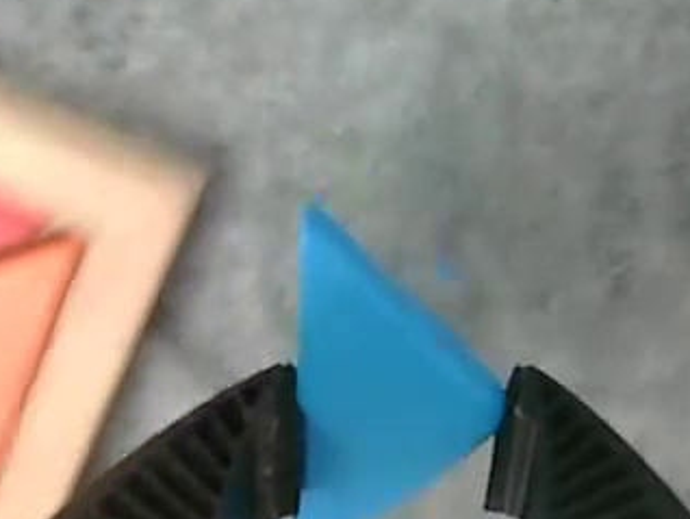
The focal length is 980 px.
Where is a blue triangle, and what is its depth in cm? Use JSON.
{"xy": [398, 398], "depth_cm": 12.0}
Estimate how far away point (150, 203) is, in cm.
11.6
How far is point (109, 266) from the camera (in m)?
0.12
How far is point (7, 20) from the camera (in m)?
0.12
